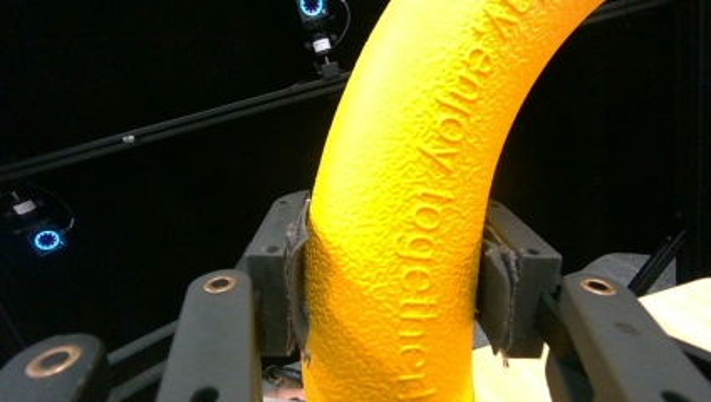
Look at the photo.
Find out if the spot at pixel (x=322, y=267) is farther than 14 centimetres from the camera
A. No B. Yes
A
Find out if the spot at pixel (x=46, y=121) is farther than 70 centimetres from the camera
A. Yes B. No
A
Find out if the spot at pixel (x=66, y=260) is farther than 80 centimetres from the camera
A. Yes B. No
A
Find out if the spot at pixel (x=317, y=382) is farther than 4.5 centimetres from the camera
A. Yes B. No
A
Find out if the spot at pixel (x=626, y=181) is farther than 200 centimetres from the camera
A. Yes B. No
B
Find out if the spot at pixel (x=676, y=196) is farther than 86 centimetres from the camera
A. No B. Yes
B
